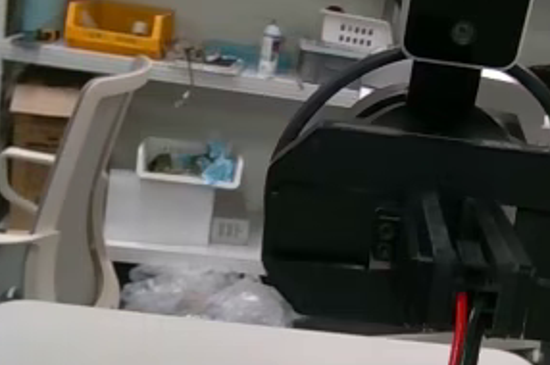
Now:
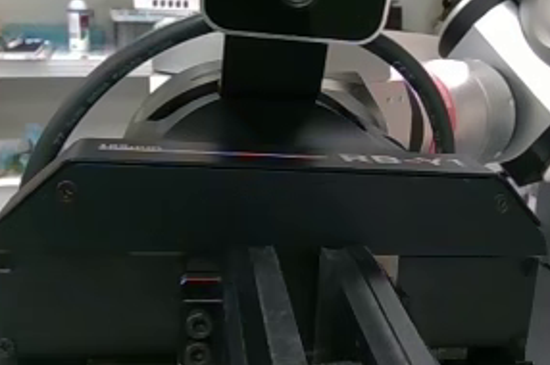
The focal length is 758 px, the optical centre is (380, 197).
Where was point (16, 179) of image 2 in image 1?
[192, 178]
